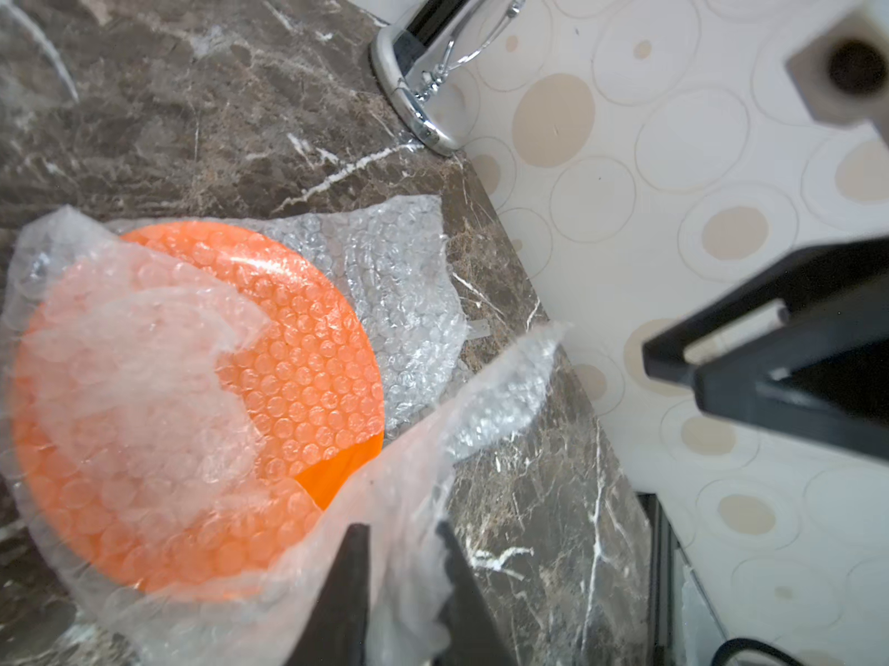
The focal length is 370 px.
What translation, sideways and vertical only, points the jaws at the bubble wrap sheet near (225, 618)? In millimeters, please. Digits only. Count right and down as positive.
-60, +55
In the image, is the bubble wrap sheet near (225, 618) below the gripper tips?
yes
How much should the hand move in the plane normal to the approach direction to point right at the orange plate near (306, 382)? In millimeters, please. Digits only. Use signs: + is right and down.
-47, +22
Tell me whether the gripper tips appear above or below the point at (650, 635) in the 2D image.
above
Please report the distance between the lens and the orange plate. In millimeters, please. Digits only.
196
